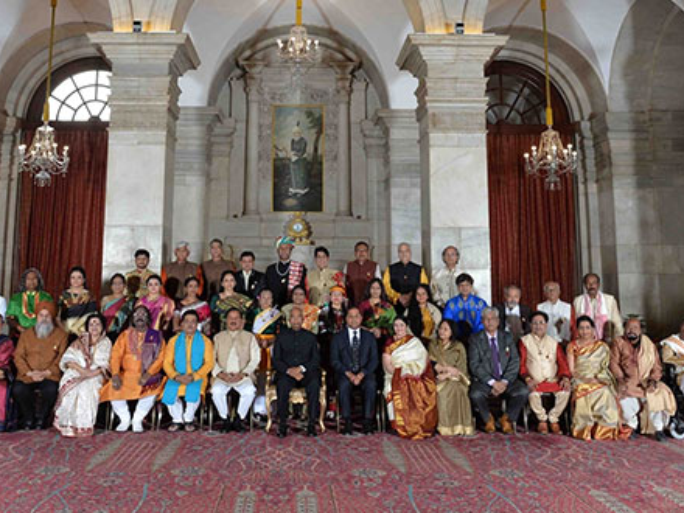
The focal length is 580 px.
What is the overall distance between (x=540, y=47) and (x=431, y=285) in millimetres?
6294

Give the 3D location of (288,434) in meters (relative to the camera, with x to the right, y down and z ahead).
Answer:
(-0.46, 1.53, 4.98)

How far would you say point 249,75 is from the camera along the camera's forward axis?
1078 cm

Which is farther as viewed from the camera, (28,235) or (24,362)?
(28,235)

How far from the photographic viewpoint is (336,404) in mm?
5459

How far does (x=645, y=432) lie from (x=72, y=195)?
9.04 metres

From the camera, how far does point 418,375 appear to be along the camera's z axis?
5277 mm

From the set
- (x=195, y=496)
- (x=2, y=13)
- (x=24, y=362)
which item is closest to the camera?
(x=195, y=496)

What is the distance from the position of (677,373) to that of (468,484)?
3.12m

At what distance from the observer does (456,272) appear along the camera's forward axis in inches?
246

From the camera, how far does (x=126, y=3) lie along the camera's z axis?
6.35 meters

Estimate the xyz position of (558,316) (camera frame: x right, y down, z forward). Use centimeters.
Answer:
(229, 64, 632)

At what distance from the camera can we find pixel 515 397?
17.2 feet

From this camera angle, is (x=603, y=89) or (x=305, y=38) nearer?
(x=305, y=38)

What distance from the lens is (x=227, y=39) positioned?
9.91 metres

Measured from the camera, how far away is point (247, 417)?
552 cm

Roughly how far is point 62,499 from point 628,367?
4.78 m

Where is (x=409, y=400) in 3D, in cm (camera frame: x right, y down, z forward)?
(58, 125, 511)

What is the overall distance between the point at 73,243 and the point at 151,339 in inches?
211

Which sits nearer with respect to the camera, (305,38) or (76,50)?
(305,38)

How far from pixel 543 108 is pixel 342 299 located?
6.71 metres

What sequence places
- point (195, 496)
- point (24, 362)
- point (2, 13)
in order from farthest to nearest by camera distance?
point (2, 13) → point (24, 362) → point (195, 496)

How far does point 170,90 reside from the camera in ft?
21.0
